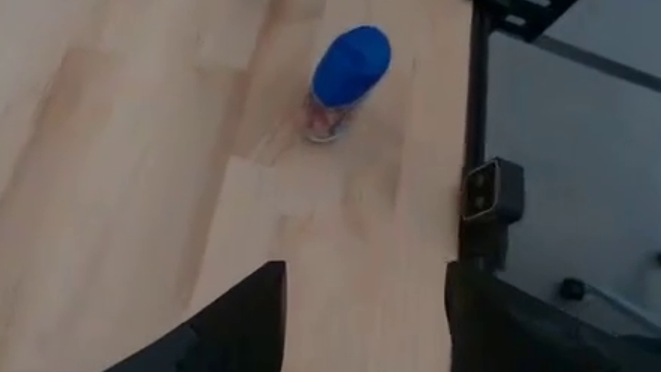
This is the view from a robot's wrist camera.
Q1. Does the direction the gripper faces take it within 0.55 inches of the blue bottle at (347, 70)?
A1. no

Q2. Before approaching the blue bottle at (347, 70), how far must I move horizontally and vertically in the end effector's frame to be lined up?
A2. 0.1 inches to the right and 1.1 inches up

